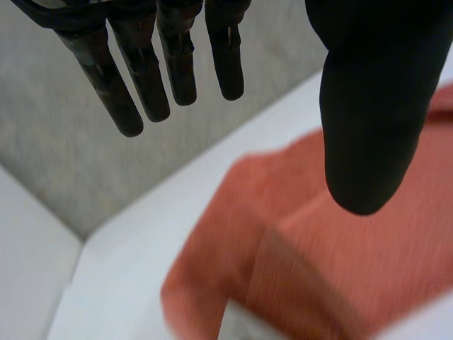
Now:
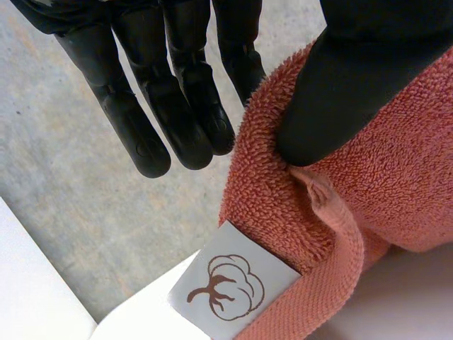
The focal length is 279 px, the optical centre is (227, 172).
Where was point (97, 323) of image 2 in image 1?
[83, 240]
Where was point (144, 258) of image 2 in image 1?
[125, 177]
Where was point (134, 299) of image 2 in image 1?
[120, 217]
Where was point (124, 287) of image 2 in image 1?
[107, 207]
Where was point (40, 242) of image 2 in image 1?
[5, 164]
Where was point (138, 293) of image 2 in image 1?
[122, 212]
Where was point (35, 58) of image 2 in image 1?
out of view
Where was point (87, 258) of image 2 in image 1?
[63, 179]
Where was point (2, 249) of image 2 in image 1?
out of view
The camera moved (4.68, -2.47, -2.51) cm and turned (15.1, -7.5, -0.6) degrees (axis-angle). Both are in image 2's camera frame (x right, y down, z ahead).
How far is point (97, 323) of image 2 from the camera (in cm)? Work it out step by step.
In image 1: (83, 240)
Lens distortion: small
With the camera's turn undone = (83, 240) rotated by (-15.1, 7.5, 0.6) degrees = (114, 317)
Parallax in x = 114 − 97 = 17 px
Pixels from centre = 114 − 227 = -113 px
Depth = (focal length × move right − pixels from centre × move ahead) ÷ parallax = (279 × 4.68 − (-113) × (-2.51)) ÷ 17 = (1305.72 − 283.63) ÷ 17 = 1022.09 ÷ 17 = 60.1 cm
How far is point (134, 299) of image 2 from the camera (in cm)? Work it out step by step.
In image 1: (120, 217)
Lens distortion: small
With the camera's turn undone = (120, 217) rotated by (-15.1, 7.5, 0.6) degrees = (153, 293)
Parallax in x = 153 − 134 = 19 px
Pixels from centre = 153 − 227 = -74 px
Depth = (focal length × move right − pixels from centre × move ahead) ÷ parallax = (279 × 4.68 − (-74) × (-2.51)) ÷ 19 = (1305.72 − 185.74) ÷ 19 = 1119.98 ÷ 19 = 58.9 cm
